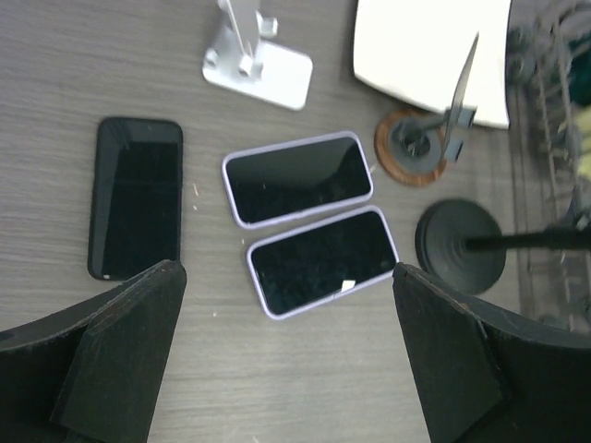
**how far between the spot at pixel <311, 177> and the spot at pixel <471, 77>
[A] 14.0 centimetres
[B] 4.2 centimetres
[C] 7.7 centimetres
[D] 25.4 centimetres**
[D]

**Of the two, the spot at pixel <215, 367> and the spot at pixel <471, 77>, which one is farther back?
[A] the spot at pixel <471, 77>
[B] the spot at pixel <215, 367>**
[A]

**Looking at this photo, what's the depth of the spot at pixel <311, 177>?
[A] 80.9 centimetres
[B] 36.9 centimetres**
[B]

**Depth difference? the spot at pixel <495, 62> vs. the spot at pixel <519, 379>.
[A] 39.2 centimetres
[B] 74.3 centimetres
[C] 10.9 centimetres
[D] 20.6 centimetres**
[A]

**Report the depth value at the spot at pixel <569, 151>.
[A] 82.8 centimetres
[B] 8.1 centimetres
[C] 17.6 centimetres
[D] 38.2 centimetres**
[D]

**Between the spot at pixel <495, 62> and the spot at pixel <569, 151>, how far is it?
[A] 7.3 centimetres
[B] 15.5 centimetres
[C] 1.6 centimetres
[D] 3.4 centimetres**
[B]

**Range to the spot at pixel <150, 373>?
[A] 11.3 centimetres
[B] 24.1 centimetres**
[A]

